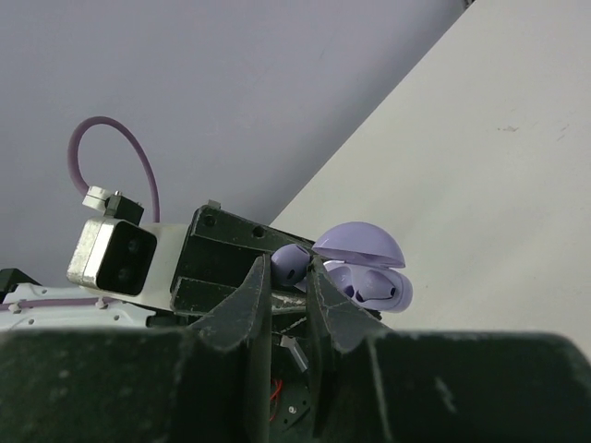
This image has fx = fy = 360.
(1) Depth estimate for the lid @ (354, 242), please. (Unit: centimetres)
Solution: Looks like 16.9 centimetres.
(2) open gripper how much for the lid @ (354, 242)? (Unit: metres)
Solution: It measures about 0.019 metres.
